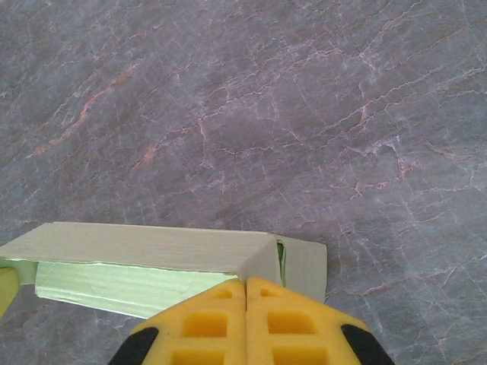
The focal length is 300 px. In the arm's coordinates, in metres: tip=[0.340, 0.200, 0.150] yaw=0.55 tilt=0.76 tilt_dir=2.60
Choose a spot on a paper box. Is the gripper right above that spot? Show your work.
Paper box: pixel (95, 258)
Where the gripper would land: (307, 269)
Error right in the picture ≈ -0.072 m
Error up in the picture ≈ 0.009 m
Picture right, in the arm's axes = (cos(yaw), sin(yaw)) = (cos(0.55), sin(0.55)) = (0.853, 0.523)
Picture up, in the arm's axes = (-sin(yaw), cos(yaw)) = (-0.523, 0.853)
Move = error right × picture right + error up × picture up = -0.072 × (0.853, 0.523) + 0.009 × (-0.523, 0.853) = (-0.066, -0.030) m
Goal = tip + move = (0.340, 0.200) + (-0.066, -0.030) = (0.274, 0.170) m
Length of the move = √((-0.066)² + (-0.030)²) = 0.072 m
Lined up (within 0.02 m)? 0.072 ≥ 0.02, so no
